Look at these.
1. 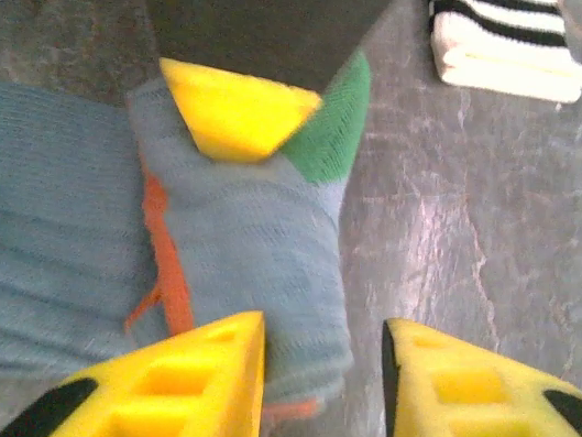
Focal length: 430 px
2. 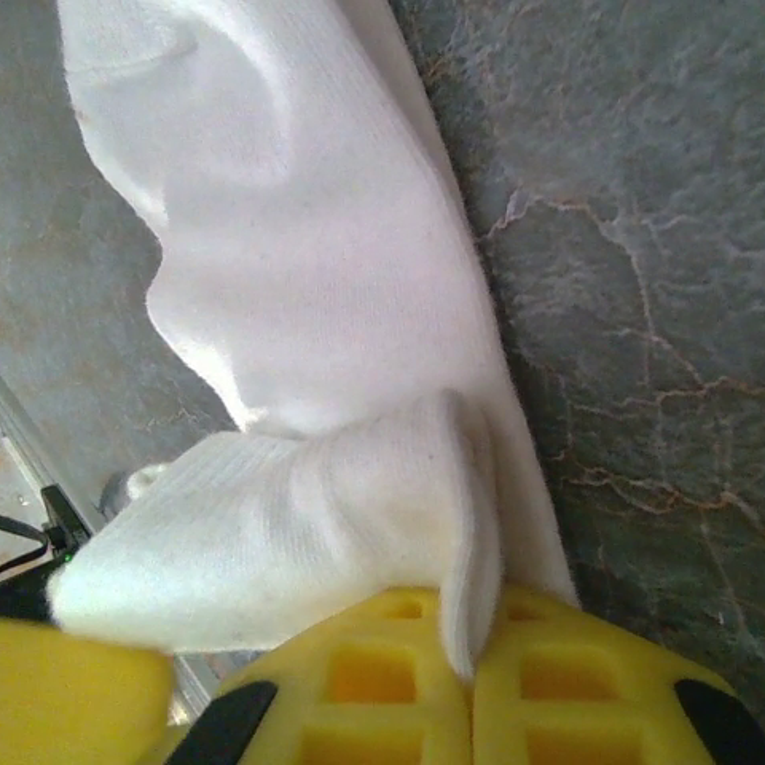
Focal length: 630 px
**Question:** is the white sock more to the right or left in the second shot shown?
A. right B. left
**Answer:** B.

